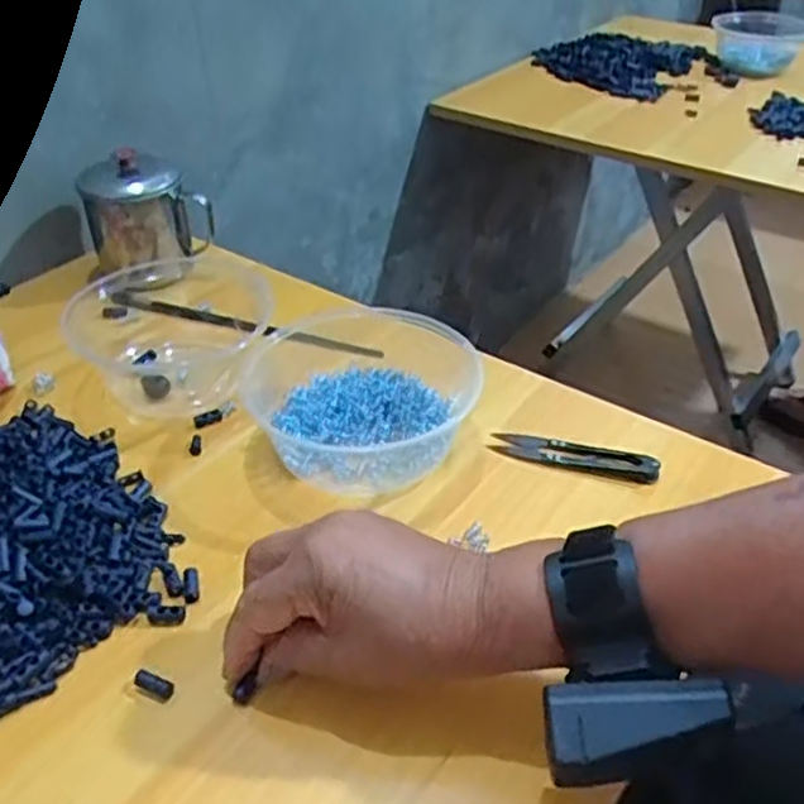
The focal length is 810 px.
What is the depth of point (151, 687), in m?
0.38
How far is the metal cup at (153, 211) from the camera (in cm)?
67.8
